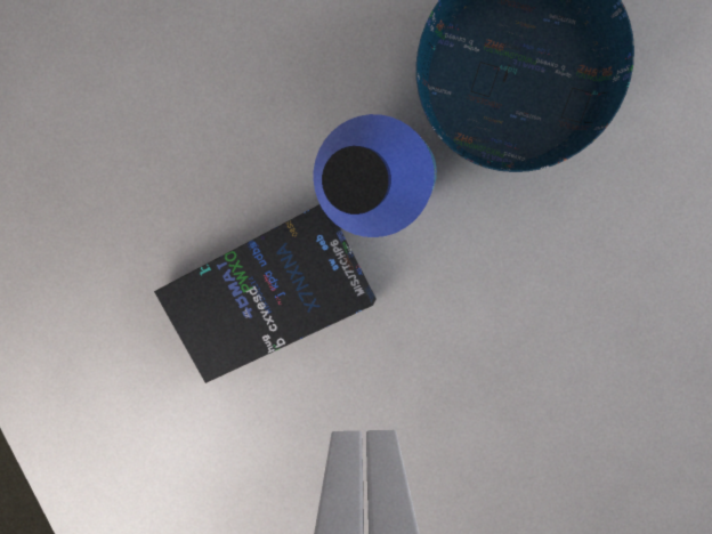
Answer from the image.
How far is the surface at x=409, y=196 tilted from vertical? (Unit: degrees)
27 degrees.
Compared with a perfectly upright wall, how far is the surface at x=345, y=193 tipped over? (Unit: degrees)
90 degrees.
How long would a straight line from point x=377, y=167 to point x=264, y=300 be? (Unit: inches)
9.4 in.
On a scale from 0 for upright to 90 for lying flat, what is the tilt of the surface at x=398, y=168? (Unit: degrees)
27 degrees.
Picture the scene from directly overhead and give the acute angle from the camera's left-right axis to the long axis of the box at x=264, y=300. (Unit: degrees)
27 degrees.
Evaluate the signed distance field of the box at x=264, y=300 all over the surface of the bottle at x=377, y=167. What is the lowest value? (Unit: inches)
1.0 in.
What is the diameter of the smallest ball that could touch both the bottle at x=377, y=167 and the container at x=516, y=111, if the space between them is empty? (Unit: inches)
0.4 in.
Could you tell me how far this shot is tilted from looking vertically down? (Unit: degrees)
14 degrees.
